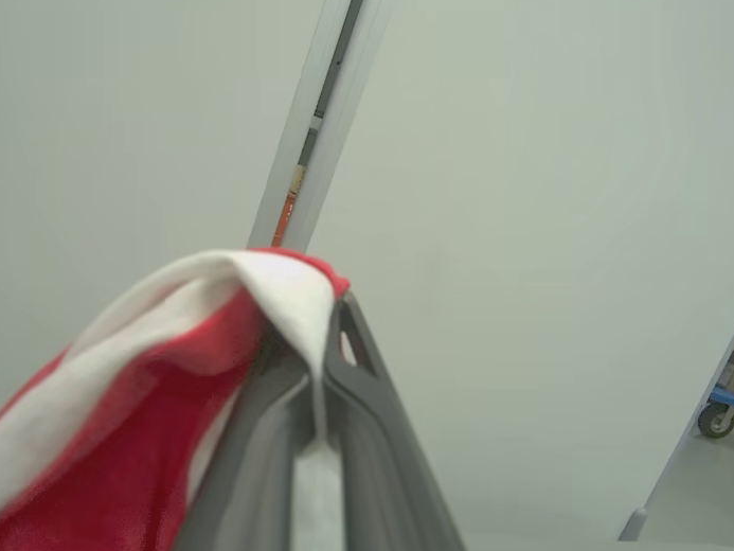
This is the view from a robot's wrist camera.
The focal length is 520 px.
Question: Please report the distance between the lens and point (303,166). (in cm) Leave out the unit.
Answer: 66.9

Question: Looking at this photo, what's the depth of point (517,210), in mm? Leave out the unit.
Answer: 802

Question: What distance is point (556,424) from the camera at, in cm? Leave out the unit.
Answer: 96.9

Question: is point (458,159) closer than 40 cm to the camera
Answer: no

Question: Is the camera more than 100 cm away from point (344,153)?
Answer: no

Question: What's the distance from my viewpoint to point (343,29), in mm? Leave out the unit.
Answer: 638

